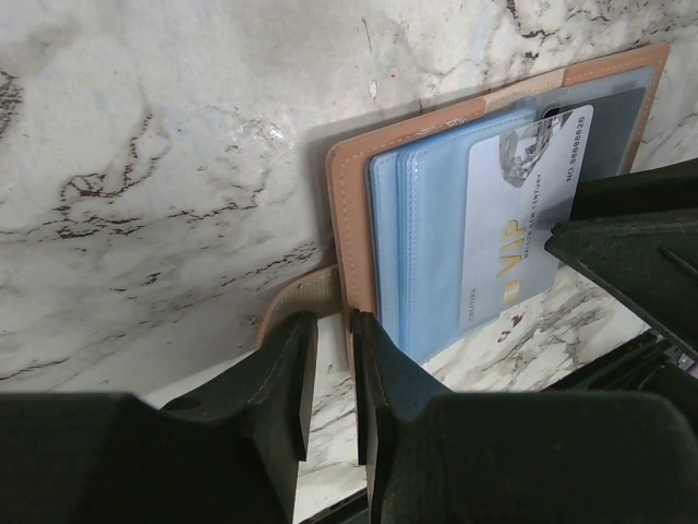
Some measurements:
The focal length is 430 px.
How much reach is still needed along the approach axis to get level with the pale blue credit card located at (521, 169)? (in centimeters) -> 4.1 centimeters.
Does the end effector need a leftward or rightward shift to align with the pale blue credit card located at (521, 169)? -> Right.
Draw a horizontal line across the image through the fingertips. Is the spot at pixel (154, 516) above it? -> No.
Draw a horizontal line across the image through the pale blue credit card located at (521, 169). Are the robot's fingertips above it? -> No.
